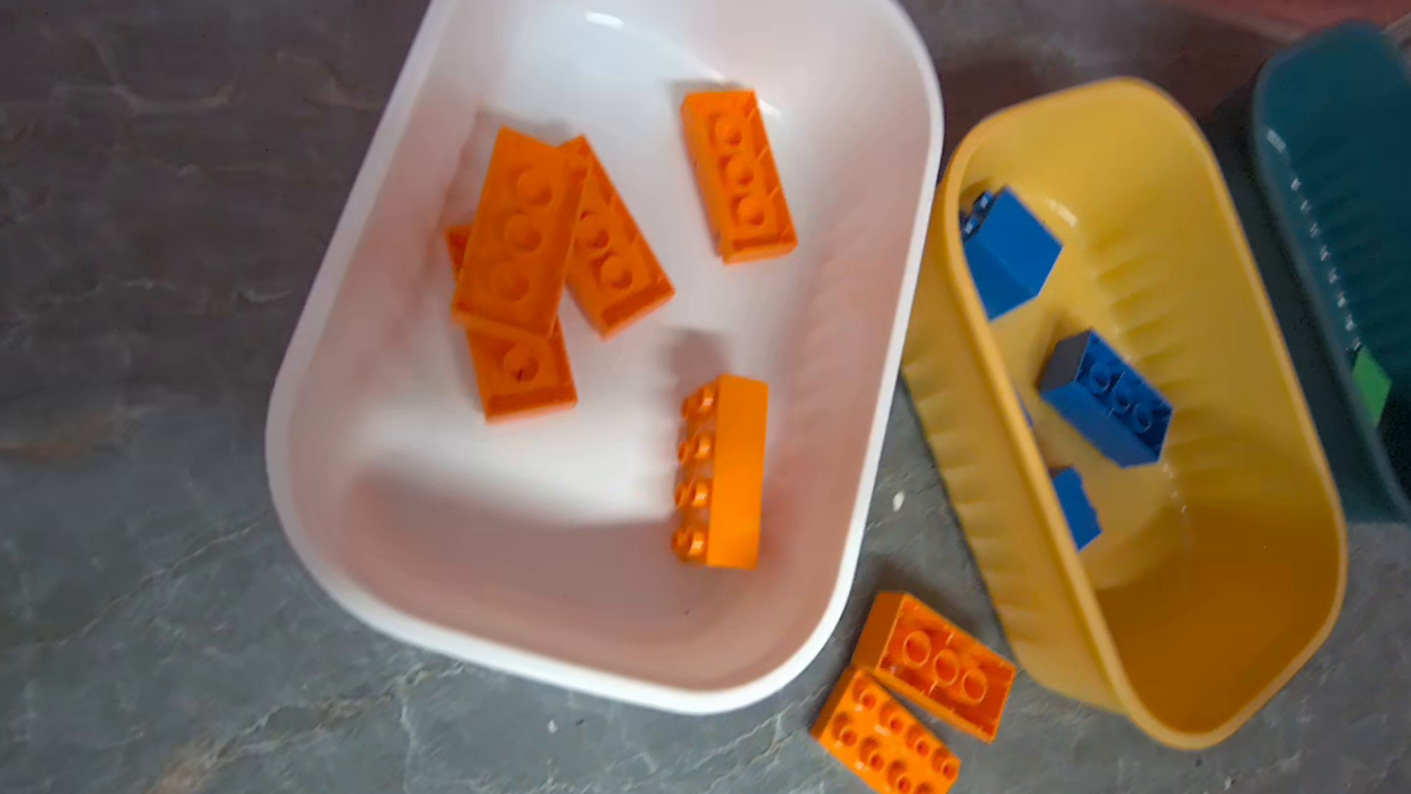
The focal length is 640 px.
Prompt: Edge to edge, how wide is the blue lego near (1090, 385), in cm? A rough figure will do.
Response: 4 cm or so.

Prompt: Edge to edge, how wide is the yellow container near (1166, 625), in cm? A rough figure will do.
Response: 17 cm or so.

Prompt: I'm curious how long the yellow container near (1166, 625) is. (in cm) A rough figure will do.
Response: That's around 24 cm.

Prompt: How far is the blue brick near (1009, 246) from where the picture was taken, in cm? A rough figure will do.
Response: About 28 cm from the camera.

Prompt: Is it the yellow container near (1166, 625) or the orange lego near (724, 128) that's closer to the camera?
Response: The orange lego is closest.

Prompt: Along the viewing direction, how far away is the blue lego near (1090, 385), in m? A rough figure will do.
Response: The camera is 0.30 m from the blue lego near (1090, 385).

